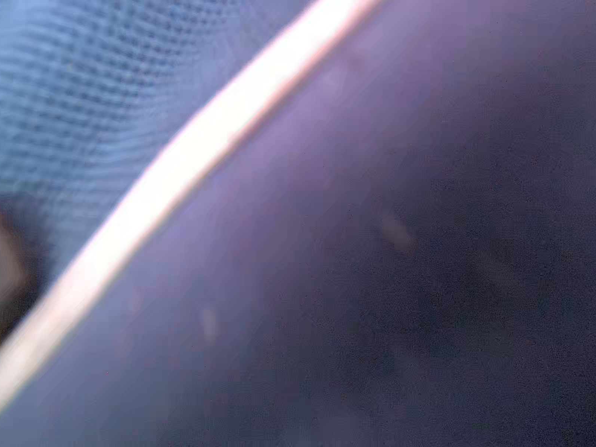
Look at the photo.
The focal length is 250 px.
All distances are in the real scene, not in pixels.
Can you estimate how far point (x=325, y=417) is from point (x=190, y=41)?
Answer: Just about 6.7 cm.
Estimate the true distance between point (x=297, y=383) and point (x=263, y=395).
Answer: Close to 0.6 cm.
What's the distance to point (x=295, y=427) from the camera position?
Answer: Close to 3.9 cm.
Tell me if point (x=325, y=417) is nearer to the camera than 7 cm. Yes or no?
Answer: Yes
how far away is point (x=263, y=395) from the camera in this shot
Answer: I'd say 4.0 cm.
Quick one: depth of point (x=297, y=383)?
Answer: About 4.0 cm.
